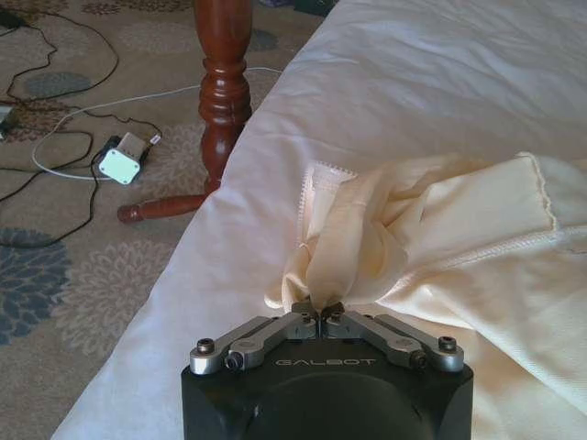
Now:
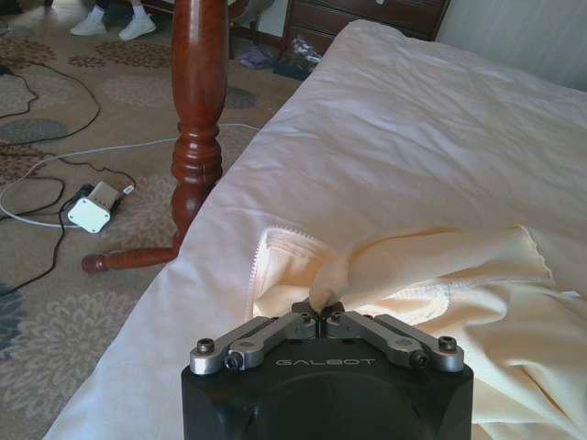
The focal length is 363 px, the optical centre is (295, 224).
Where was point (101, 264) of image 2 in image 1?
[136, 214]
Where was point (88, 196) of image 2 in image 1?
[117, 147]
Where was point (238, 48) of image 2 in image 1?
out of view
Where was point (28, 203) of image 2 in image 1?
[60, 157]
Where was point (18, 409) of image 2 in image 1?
[75, 347]
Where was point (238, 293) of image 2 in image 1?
[288, 220]
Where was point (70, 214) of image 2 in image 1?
[101, 166]
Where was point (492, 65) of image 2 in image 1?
out of view
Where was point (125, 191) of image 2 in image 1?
[152, 141]
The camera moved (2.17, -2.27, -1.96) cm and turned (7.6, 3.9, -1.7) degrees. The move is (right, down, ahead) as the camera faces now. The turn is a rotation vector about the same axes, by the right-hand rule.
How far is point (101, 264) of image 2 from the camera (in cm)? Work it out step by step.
Match in image 1: (136, 214)
Lens distortion: small
Corrected for the turn = (136, 214) rotated by (-7.6, -3.9, 1.7) degrees = (104, 257)
Disparity in y = 257 - 264 = -7 px, too small to triangulate
Estimated depth ≈ 98.2 cm
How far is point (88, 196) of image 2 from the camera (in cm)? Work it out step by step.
Match in image 1: (117, 147)
Lens distortion: small
Corrected for the turn = (117, 147) rotated by (-7.6, -3.9, 1.7) degrees = (91, 189)
Disparity in y = 189 - 196 = -7 px, too small to triangulate
Estimated depth ≈ 111.0 cm
